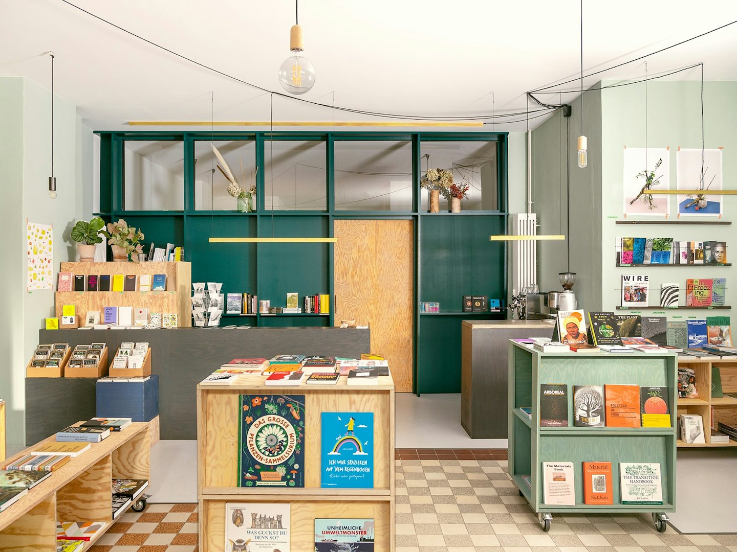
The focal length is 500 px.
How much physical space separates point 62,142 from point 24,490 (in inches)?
160

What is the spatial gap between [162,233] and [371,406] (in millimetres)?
4954

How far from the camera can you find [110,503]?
291cm

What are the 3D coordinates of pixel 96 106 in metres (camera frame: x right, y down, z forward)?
(-2.97, -1.86, 5.35)

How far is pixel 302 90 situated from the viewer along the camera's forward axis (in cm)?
232

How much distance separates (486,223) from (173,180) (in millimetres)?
4224

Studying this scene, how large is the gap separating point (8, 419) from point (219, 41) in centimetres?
401

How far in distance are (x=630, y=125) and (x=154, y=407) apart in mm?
5353

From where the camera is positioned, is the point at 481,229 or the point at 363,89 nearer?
the point at 363,89

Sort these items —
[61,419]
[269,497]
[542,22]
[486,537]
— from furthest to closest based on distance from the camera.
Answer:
[61,419], [542,22], [486,537], [269,497]

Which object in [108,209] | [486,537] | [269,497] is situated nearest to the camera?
[269,497]

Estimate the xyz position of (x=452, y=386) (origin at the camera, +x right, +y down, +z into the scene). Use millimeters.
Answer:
(1122, 1476, 6708)

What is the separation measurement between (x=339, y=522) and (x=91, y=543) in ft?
4.61

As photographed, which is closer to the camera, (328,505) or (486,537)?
(328,505)

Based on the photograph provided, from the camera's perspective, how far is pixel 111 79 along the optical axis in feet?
15.3

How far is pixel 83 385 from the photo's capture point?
468cm

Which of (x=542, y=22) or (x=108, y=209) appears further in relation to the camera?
(x=108, y=209)

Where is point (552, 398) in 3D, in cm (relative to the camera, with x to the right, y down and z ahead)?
(116, 78, 318)

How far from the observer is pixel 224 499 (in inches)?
93.7

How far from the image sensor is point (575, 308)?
16.2ft

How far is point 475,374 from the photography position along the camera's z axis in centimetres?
486

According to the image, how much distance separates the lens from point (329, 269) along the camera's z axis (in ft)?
21.2

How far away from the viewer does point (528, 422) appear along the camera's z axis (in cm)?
332
